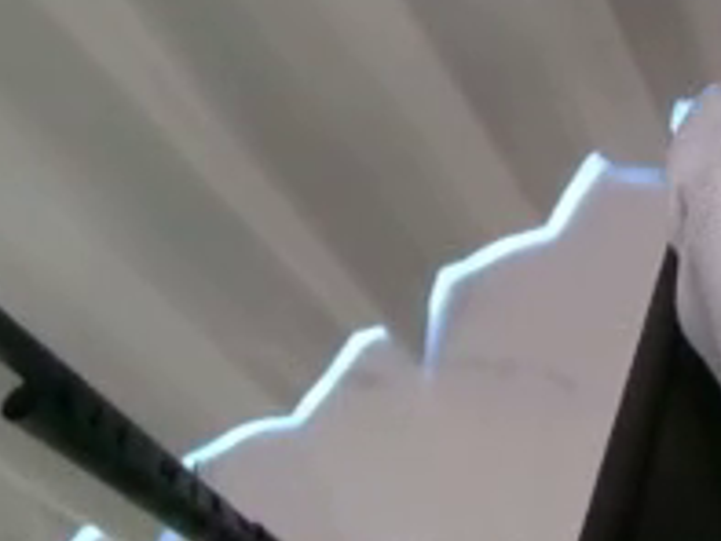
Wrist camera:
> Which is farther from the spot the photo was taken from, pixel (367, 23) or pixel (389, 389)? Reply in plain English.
It's pixel (389, 389).
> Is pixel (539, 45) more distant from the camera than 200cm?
No.
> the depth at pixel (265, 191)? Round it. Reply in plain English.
Pixel (265, 191) sits about 143cm away.
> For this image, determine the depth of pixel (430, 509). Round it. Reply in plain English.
Approximately 145cm.
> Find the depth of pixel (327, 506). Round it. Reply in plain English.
It's roughly 152cm from the lens.
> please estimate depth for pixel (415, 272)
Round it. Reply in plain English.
Roughly 158cm from the viewpoint.
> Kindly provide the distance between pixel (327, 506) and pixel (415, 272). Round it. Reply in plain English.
About 31cm.
